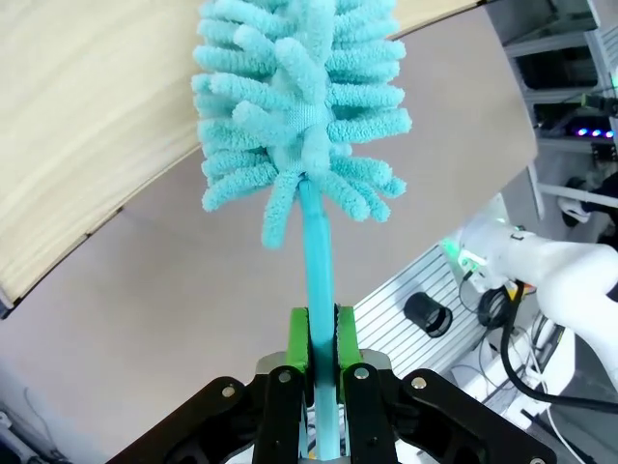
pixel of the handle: column 318, row 251
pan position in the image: Not in the image
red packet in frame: No
